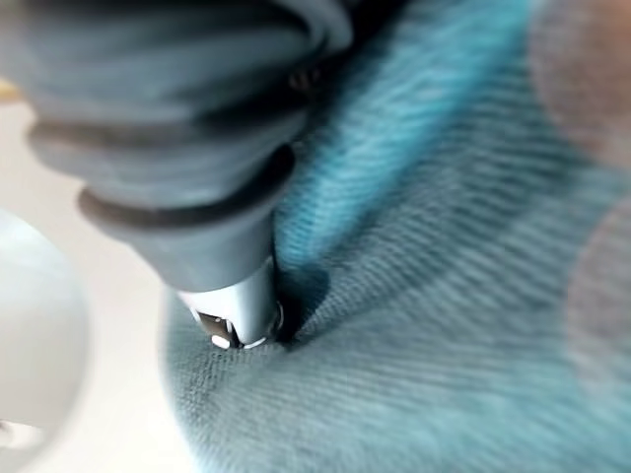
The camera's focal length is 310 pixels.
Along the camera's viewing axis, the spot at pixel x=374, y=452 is 7.7 centimeters out.
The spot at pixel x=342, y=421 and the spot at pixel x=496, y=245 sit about 5.7 centimeters from each other.
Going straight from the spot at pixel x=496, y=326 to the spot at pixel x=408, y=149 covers 3.9 centimeters.
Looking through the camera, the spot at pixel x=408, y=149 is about 6.4 centimeters away.
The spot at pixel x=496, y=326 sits 6.1 centimeters from the camera.
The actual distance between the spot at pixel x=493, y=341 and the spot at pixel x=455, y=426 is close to 2.1 centimeters.
